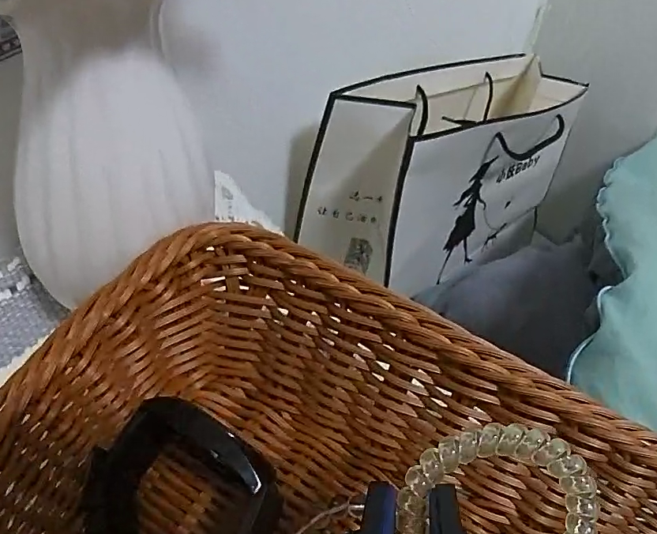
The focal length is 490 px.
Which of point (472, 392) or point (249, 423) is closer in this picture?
point (472, 392)

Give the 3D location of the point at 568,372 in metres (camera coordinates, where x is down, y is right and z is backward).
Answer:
(0.051, 0.122, -0.221)

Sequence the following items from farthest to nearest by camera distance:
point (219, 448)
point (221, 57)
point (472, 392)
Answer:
point (221, 57)
point (472, 392)
point (219, 448)

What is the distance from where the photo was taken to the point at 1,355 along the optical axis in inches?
8.14

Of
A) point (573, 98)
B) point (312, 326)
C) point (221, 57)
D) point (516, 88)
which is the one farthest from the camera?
point (516, 88)

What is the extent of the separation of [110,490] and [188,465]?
3.5 cm

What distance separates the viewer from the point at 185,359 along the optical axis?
0.624ft

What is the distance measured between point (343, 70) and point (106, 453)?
32.8 centimetres

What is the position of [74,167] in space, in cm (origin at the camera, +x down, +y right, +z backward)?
(-3.9, -9.1, -15.5)

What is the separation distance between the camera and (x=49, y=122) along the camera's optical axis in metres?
0.146

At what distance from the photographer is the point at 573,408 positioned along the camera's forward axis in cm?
14.3

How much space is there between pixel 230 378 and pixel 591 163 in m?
0.599

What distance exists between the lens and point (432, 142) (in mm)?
319

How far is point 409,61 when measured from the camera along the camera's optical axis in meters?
0.426

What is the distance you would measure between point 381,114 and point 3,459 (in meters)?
0.318

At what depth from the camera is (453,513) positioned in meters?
0.096

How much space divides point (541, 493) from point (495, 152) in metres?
0.329

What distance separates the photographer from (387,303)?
0.168 meters

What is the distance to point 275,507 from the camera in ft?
0.452

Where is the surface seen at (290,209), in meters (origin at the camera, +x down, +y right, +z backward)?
(-0.052, -0.035, -0.442)

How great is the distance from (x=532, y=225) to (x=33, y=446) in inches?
25.18

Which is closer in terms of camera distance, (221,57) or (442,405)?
(442,405)
